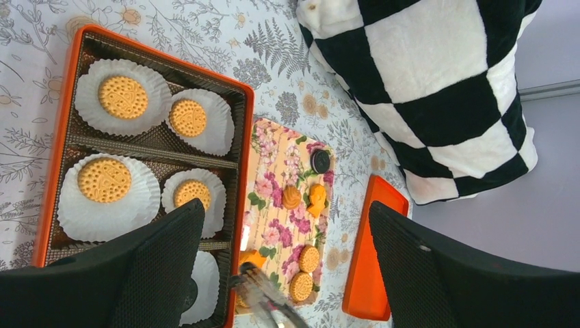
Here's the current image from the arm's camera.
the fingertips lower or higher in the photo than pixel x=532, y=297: higher
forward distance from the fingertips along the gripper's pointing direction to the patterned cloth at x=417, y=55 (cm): 35.7
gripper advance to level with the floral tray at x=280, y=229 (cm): 15.6
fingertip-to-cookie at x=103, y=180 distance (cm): 25.2
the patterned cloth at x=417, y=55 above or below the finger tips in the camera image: above
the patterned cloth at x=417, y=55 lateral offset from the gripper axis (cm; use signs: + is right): 20.3
